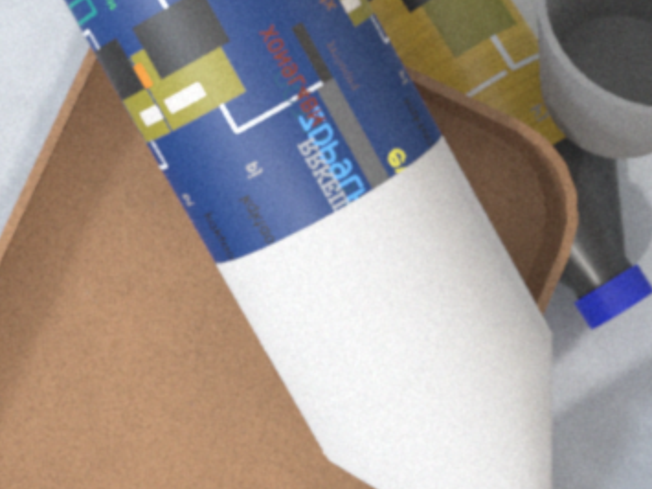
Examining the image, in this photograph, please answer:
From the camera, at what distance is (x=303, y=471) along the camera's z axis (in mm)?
622

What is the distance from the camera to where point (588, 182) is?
0.647m

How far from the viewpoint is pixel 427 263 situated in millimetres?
525

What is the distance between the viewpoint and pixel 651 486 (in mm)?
690

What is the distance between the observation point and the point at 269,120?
0.512 meters

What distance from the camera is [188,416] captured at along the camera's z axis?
615 millimetres

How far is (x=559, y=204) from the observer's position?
2.043 ft

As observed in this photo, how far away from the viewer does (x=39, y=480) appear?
605 mm
